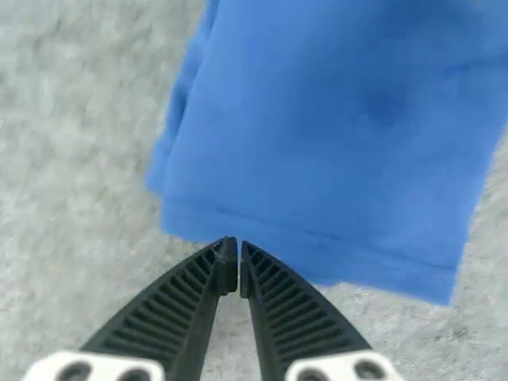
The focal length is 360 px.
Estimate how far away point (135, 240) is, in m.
0.25
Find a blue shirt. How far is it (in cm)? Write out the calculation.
Pixel: (341, 135)
Edge pixels: (171, 100), (492, 155)
Span in the image = √((492 − 171)² + (155 − 100)²) = 326 px
Actual span ≈ 15.8 cm
Distance from the camera = focal length × actual span / span in the image = 360 × 15.8 / 326 = 17.4 cm
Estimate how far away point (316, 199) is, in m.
0.17
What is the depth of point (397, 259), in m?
0.17
